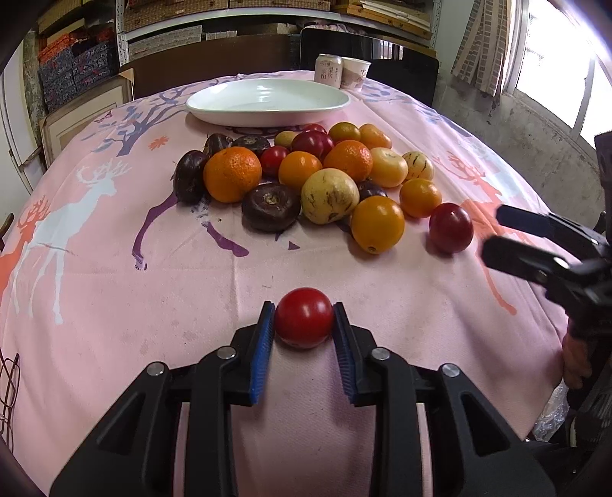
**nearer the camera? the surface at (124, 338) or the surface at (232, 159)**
The surface at (124, 338)

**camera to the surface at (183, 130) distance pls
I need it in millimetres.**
Around 272mm

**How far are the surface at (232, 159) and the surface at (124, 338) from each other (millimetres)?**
Around 144mm

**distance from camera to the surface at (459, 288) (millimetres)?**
Around 142mm

